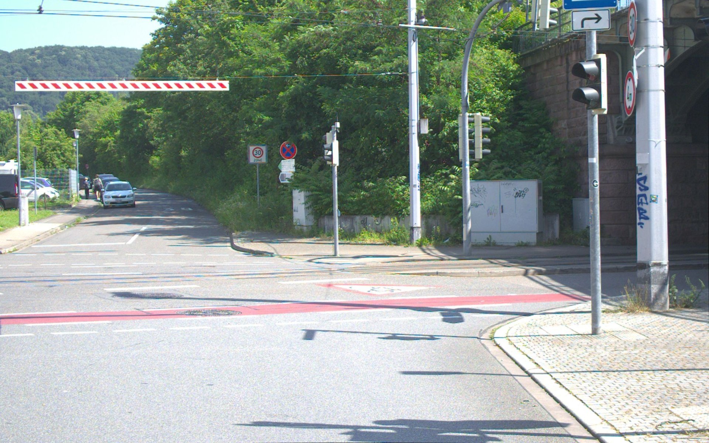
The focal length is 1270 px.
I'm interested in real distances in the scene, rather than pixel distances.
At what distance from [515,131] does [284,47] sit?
818 cm

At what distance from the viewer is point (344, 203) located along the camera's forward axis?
36.8 metres

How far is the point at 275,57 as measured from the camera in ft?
131

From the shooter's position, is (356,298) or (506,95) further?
(506,95)

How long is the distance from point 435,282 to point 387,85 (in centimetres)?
1846

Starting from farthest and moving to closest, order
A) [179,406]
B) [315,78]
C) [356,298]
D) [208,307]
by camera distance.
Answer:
[315,78] → [356,298] → [208,307] → [179,406]

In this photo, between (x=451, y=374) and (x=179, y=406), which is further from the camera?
(x=451, y=374)

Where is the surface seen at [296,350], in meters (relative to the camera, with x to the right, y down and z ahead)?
(-0.57, 1.36, 12.98)

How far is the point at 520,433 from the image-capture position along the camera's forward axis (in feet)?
27.8

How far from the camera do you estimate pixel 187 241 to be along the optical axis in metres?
37.1

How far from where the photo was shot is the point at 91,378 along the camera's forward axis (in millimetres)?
10801

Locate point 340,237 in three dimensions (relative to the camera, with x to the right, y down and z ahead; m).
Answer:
(-0.33, 0.57, 36.11)

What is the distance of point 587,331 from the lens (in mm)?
14517

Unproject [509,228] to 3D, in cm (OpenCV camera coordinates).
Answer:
(425, 32, 3421)

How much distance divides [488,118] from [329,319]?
16.0 meters

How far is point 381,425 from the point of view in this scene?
28.4 feet

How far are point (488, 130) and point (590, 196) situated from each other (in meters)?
5.77

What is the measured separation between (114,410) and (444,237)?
2614cm

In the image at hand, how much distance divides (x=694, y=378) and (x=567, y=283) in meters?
11.4

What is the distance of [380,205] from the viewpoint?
120ft

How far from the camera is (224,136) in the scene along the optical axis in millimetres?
69638

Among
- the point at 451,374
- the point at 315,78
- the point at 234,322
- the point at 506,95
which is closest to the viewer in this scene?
the point at 451,374

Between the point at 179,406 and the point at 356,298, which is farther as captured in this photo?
the point at 356,298
